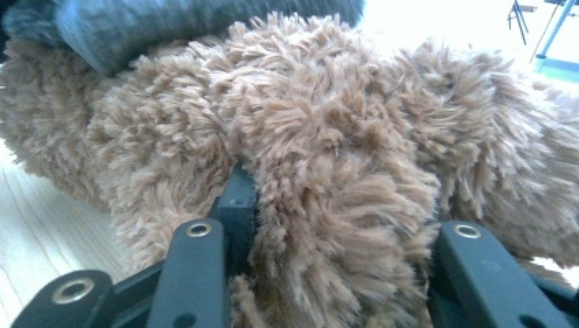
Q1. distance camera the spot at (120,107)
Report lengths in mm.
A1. 97 mm or so.

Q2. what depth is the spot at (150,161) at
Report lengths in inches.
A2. Roughly 3.6 in.

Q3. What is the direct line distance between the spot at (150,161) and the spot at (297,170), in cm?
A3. They're about 4.8 cm apart.

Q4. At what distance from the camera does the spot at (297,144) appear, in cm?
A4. Close to 7.3 cm.

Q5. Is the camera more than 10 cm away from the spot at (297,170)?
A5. no

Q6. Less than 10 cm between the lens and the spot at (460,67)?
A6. yes

